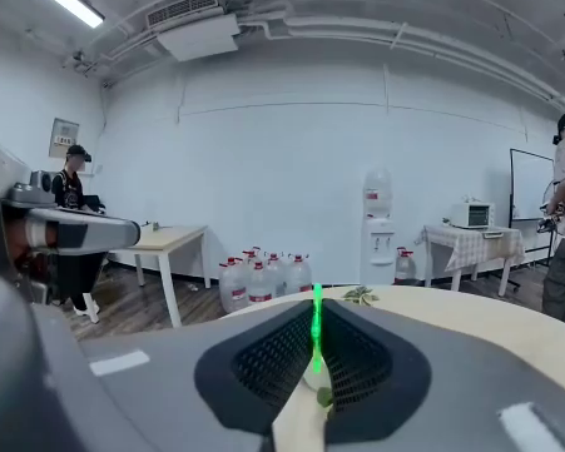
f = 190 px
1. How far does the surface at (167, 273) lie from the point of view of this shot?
1.31 metres
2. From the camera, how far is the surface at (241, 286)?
1.71 metres
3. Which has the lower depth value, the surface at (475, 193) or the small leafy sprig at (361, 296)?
the small leafy sprig at (361, 296)
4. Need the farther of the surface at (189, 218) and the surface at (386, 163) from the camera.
the surface at (189, 218)
